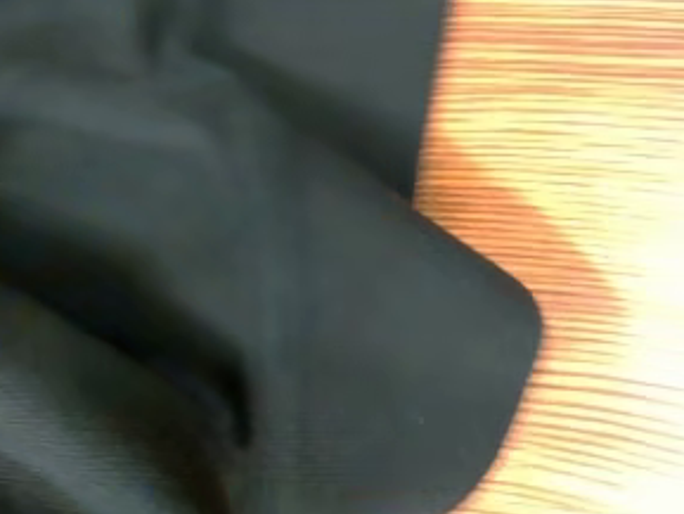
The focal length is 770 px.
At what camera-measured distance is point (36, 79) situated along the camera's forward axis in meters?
0.20

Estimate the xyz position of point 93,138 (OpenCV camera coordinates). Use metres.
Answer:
(-0.065, -0.031, 0.197)

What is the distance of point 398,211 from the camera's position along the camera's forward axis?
18.8 cm

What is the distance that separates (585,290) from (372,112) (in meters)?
0.07

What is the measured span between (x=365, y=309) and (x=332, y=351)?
1.4 cm

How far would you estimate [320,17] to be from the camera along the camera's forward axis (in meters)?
0.19

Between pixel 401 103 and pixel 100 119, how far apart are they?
76mm

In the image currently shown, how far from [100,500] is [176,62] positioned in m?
0.12

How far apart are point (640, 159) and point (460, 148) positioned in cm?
4.0

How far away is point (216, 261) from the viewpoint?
0.640ft

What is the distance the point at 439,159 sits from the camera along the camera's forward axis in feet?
0.62

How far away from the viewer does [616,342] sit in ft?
0.62

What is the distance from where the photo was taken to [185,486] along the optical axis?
194mm

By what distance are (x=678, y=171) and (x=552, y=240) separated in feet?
0.10

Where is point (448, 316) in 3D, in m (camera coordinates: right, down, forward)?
(0.025, 0.015, 0.189)

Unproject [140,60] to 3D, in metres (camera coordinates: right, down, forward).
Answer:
(-0.051, -0.049, 0.192)

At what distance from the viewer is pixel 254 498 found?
7.76 inches

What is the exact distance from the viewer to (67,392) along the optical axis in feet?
0.63
